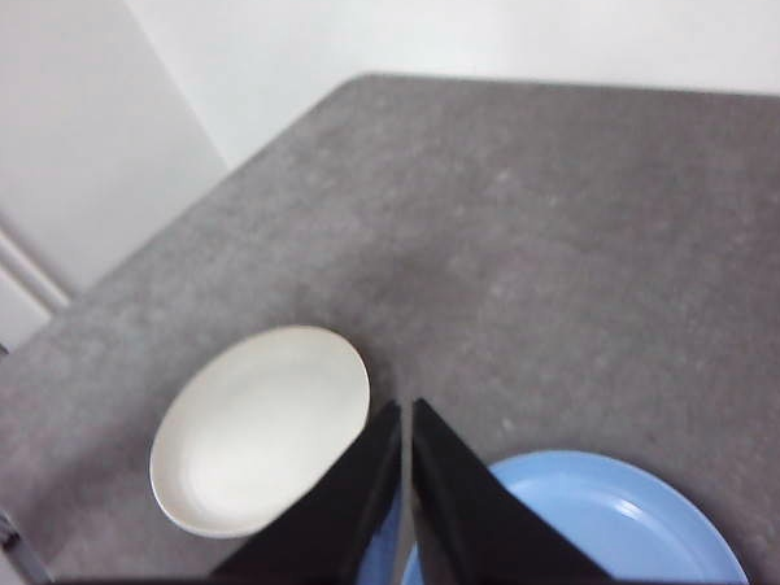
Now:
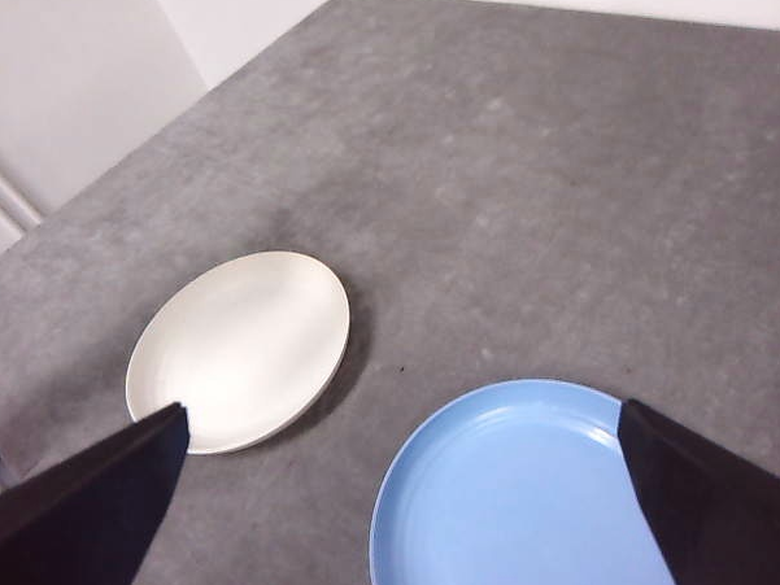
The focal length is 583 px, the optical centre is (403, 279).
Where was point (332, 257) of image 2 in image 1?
[352, 330]
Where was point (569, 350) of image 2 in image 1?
[590, 419]
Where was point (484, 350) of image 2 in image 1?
[505, 421]
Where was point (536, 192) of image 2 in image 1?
[548, 260]
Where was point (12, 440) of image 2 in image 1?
[37, 524]
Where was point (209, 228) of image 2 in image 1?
[231, 306]
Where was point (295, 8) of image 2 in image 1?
[309, 92]
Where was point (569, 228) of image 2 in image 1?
[582, 295]
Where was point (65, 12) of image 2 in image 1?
[93, 103]
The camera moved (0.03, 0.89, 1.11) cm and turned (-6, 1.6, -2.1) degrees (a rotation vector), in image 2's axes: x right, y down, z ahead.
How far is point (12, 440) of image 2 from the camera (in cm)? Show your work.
In image 1: (37, 524)
Lens distortion: small
Without the rotation = (37, 524) rotated by (6, -1.6, 2.1) degrees = (20, 445)
Shift in x = 20 − 12 = 8 px, too small to triangulate
Depth ≈ 52.0 cm
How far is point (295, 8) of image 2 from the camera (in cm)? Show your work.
In image 1: (309, 92)
Lens distortion: small
Without the rotation = (309, 92) rotated by (6, -1.6, 2.1) degrees = (296, 17)
Shift in y = 17 − 8 = 9 px, too small to triangulate
Depth ≈ 106.1 cm
